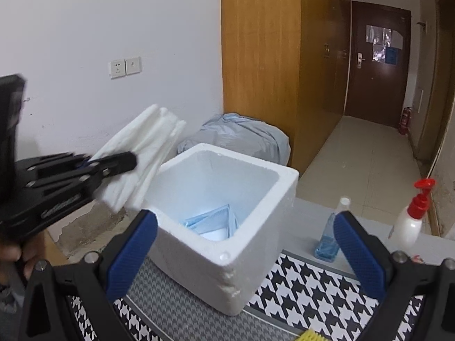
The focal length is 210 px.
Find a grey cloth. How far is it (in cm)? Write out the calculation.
Position in the image: (236, 132)
Endpoints: (197, 132), (289, 142)
Apparent span = sqrt((289 - 197)^2 + (142 - 132)^2) = 93 px
True span ≈ 61.2 cm
Distance = focal length * true span / apparent span = 210 * 61.2 / 93 = 138.2 cm
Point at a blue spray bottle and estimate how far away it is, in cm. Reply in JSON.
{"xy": [326, 250], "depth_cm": 31.0}
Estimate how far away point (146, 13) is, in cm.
85.6
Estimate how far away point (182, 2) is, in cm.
100.4
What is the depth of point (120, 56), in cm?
83.6
